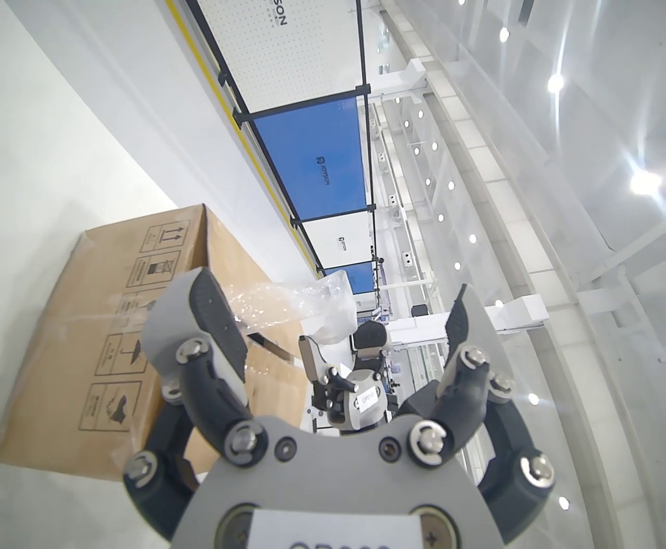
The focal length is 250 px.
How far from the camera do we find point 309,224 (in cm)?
339.6

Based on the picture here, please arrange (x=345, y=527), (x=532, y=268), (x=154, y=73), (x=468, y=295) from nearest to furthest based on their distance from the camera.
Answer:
(x=345, y=527)
(x=468, y=295)
(x=154, y=73)
(x=532, y=268)

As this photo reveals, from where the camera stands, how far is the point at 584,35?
10.832 feet

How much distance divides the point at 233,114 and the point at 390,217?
5.319 metres

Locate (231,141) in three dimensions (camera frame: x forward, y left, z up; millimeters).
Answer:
(1947, 871, 1072)

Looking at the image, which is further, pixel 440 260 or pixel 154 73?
pixel 440 260

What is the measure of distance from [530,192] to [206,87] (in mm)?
6041

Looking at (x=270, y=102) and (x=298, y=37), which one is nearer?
(x=298, y=37)

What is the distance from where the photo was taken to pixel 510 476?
60 mm

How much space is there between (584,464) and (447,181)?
6.740 m

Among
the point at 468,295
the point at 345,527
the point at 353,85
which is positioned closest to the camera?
the point at 345,527

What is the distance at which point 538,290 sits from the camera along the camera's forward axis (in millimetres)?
4853

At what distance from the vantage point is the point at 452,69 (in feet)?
19.777

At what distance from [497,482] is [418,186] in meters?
8.111

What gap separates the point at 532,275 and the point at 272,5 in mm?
5830

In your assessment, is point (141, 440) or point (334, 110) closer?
point (141, 440)

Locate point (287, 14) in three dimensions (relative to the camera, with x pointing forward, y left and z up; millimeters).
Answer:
(1552, 355, 1741)

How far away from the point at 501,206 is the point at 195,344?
6.567 meters

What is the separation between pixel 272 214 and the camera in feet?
8.768

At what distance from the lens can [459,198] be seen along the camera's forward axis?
636.6 centimetres

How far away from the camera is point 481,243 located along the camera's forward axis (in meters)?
5.930

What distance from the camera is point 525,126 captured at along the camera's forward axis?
15.682 ft

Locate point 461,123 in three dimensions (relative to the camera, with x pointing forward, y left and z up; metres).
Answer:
(5.877, -2.954, 3.666)
